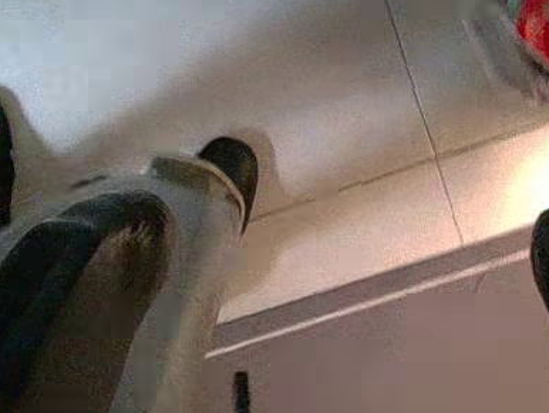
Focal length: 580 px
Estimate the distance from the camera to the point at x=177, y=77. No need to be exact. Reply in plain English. Looks like 0.61 metres.
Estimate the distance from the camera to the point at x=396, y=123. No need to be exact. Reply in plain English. Looks like 0.61 metres.
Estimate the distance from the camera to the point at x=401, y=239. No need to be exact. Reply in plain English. Looks like 0.65 metres.
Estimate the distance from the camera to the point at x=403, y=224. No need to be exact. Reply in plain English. Looks like 0.64 metres.
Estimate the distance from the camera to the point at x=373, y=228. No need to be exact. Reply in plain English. Looks like 0.65 metres.
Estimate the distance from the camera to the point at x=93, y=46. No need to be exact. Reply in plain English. Looks like 0.61 metres.
